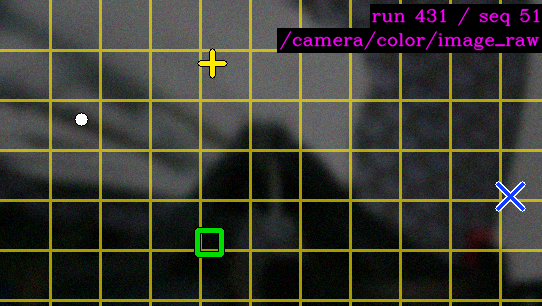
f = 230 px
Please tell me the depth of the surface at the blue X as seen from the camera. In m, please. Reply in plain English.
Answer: Depth: 0.235 m.
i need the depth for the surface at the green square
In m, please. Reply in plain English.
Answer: It's 0.066 m away.
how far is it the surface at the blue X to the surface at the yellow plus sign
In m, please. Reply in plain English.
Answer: Around 0.313 m, point to point.
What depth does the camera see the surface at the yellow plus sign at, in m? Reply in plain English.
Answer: That's 0.118 m.
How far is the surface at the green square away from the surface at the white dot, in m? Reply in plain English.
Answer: 0.110 m or so.
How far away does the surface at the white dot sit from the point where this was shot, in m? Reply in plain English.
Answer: Looks like 0.123 m.
